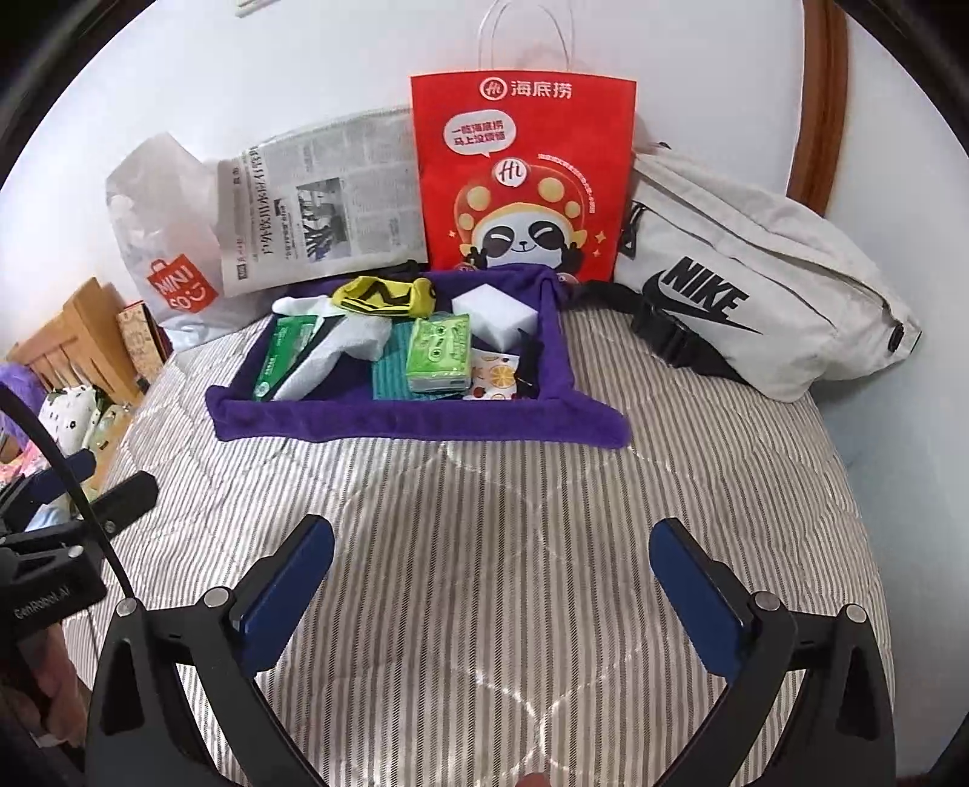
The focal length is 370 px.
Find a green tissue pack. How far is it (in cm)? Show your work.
Position in the image: (439, 353)
Edges: (408, 353), (470, 352)
Apparent size = sqrt((470 - 408)^2 + (353 - 352)^2) = 62 px
Physical size: about 5.3 cm
Depth = focal length * physical size / apparent size = 370 * 5.3 / 62 = 31.6 cm
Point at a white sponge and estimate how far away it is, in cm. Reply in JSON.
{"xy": [496, 315], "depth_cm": 35.9}
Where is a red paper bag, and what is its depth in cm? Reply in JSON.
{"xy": [522, 157], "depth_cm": 32.3}
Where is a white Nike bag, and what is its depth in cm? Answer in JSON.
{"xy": [792, 304], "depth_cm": 25.7}
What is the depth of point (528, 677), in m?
0.19
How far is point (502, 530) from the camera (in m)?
0.26
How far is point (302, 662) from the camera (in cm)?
19.0
